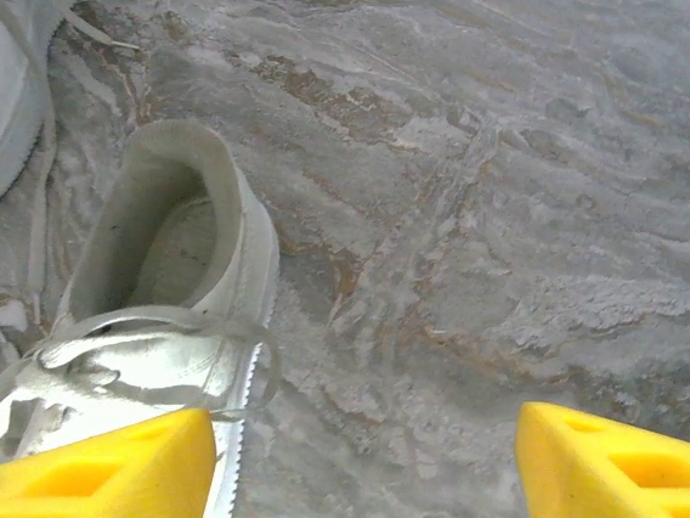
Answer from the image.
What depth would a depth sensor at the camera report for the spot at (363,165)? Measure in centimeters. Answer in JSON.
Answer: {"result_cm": 32.9}
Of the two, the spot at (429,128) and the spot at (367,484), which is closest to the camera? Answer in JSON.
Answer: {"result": "spot at (367,484)"}
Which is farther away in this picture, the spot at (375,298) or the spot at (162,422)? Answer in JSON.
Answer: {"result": "spot at (375,298)"}
